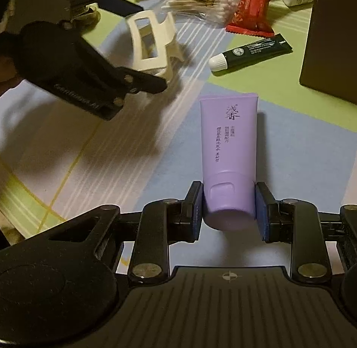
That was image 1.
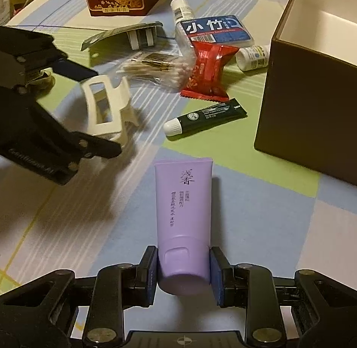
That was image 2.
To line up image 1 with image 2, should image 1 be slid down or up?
down
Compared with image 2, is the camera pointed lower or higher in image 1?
lower
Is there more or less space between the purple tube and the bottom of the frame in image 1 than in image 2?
more
